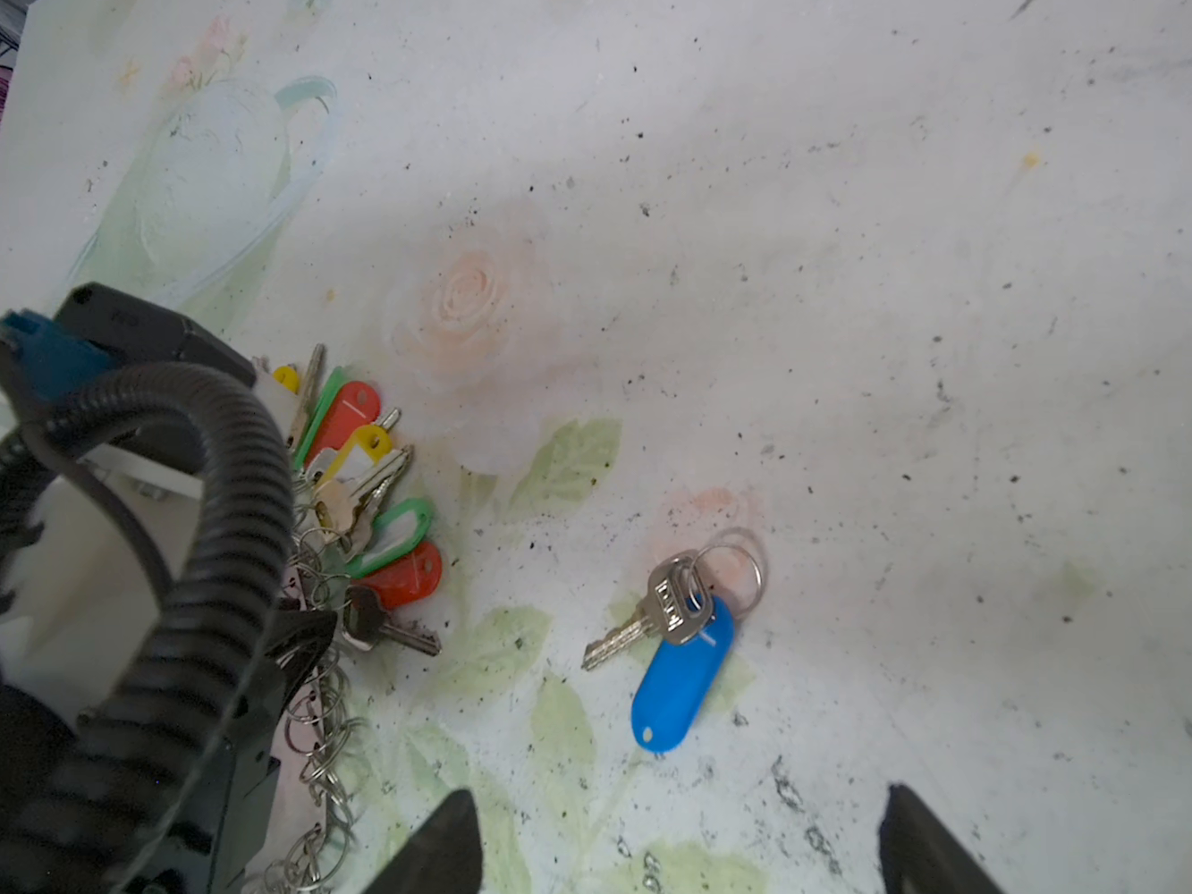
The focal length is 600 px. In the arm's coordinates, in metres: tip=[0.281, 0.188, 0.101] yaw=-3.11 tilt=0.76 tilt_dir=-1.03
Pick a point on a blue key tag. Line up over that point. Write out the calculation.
Blue key tag: at (687, 665)
Where the gripper would land: (803, 715)
Gap right in the image ≈ -0.034 m
Gap up in the image ≈ 0.013 m
Image right, in the arm's axes = (cos(yaw), sin(yaw)) = (cos(-3.11), sin(-3.11)) = (-1.000, -0.032)
Image up, in the arm's axes = (-sin(yaw), cos(yaw)) = (0.032, -1.000)
Move = gap right × image right + gap up × image up = -0.034 × (-1.000, -0.032) + 0.013 × (0.032, -1.000) = (0.034, -0.012) m
New position = tip + move = (0.281, 0.188) + (0.034, -0.012) = (0.315, 0.176) m
Distance to move = √(0.034² + (-0.012)²) = 0.036 m
Already lined up (within 0.02 m)? 0.036 ≥ 0.02, so no
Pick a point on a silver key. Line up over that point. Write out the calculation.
Silver key: at (674, 610)
Where the gripper would land: (803, 715)
Gap right in the image ≈ -0.040 m
Gap up in the image ≈ 0.028 m
Image right, in the arm's axes = (cos(yaw), sin(yaw)) = (cos(-3.11), sin(-3.11)) = (-1.000, -0.032)
Image up, in the arm's axes = (-sin(yaw), cos(yaw)) = (0.032, -1.000)
Move = gap right × image right + gap up × image up = -0.040 × (-1.000, -0.032) + 0.028 × (0.032, -1.000) = (0.041, -0.027) m
New position = tip + move = (0.281, 0.188) + (0.041, -0.027) = (0.322, 0.161) m
Distance to move = √(0.041² + (-0.027)²) = 0.049 m
Already lined up (within 0.02 m)? 0.049 ≥ 0.02, so no
